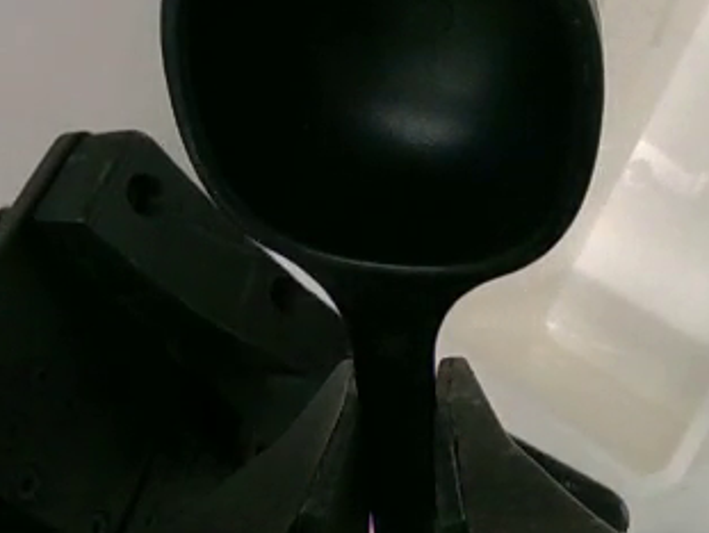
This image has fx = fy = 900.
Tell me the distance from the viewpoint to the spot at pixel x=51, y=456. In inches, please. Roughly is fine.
6

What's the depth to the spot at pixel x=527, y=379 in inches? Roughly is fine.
15

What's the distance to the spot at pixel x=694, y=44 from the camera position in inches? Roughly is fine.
17

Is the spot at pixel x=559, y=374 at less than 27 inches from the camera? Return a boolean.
true

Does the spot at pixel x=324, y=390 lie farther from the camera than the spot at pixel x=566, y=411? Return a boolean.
false

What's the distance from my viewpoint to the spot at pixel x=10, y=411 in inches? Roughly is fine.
6

